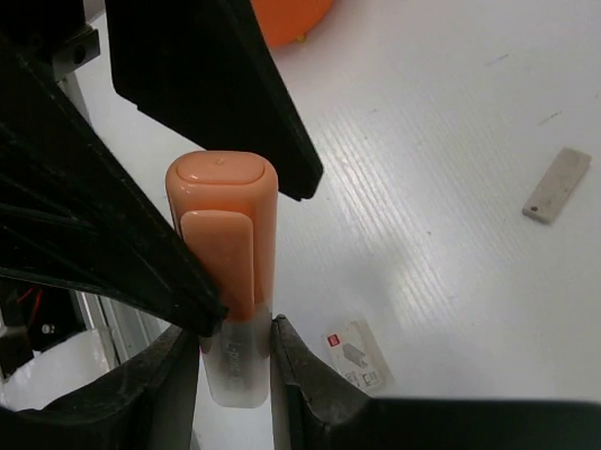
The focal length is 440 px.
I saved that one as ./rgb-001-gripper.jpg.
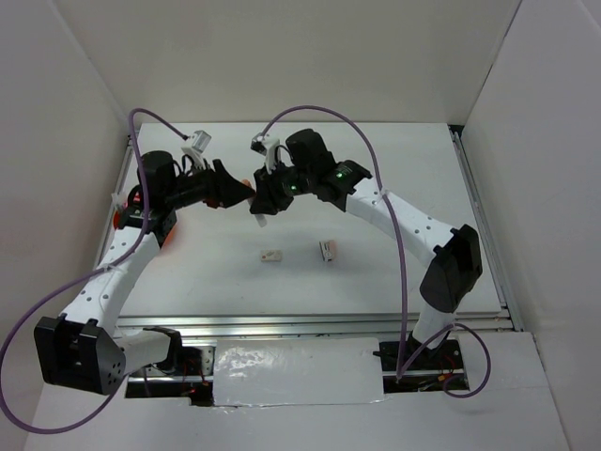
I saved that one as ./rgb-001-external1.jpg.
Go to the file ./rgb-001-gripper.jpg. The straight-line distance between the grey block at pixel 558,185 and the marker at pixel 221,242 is 32.8 cm.
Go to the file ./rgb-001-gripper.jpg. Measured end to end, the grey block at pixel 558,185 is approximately 5.8 cm.
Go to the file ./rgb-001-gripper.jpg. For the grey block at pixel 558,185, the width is 2.5 cm.
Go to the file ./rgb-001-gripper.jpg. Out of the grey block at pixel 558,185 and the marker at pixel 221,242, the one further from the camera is the grey block.
